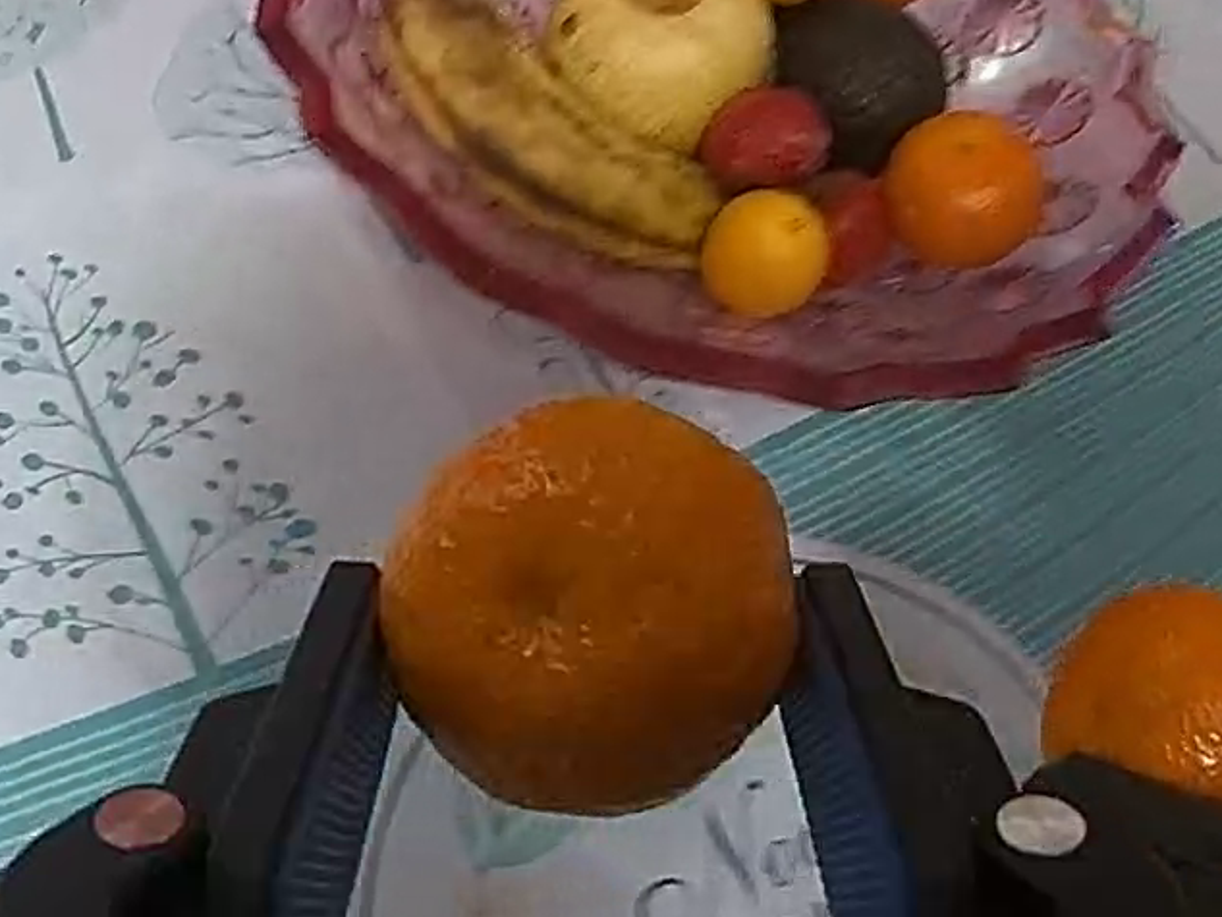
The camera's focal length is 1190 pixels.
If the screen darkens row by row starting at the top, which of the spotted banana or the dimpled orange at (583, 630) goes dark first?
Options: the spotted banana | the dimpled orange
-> the spotted banana
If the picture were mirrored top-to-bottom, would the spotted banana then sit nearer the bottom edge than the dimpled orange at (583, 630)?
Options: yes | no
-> yes
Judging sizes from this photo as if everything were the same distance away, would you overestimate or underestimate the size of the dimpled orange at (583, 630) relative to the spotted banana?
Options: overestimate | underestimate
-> overestimate
